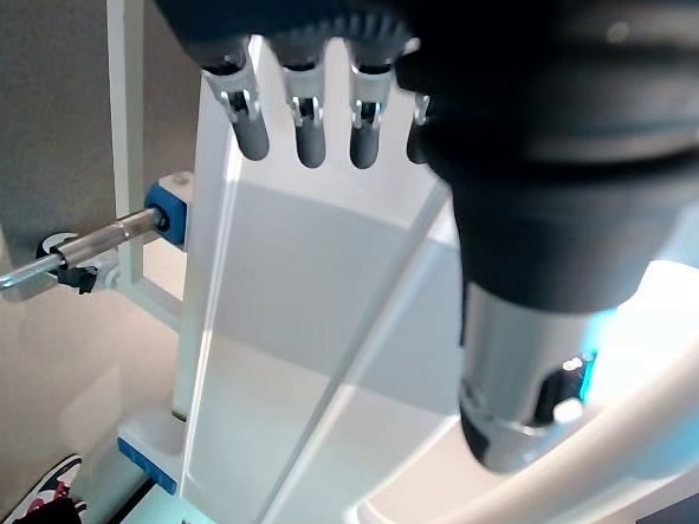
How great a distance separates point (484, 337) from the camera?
72mm

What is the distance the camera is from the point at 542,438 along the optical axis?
0.259ft

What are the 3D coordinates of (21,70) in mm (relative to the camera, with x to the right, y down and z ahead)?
(-405, -236, 463)

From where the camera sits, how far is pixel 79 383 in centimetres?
79.7

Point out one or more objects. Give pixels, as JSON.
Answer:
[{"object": "crank rod", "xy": [105, 241]}, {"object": "white bed panel", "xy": [318, 336]}]

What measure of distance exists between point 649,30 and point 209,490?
0.511m

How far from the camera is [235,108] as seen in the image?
0.480 ft

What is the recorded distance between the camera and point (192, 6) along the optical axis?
75 mm

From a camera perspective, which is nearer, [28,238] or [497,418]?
[497,418]

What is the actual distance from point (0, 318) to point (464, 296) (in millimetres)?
787

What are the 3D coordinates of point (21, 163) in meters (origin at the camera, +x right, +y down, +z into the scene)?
(-0.448, -0.134, 0.510)

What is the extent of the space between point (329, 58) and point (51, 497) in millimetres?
1157

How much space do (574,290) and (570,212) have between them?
1.4 centimetres

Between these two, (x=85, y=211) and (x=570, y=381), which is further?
(x=85, y=211)

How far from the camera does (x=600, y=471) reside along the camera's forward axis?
0.648ft

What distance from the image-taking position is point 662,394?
7.00 inches

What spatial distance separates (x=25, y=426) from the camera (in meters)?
0.728

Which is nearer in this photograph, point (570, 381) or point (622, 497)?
point (570, 381)
